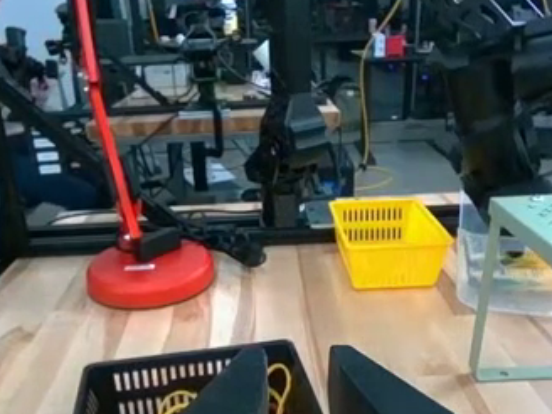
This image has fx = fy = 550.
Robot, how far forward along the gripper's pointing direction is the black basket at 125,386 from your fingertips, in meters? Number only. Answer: 0.257
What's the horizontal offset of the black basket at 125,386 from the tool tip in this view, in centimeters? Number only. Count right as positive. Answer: -10.6
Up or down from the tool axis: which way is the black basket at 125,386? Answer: down
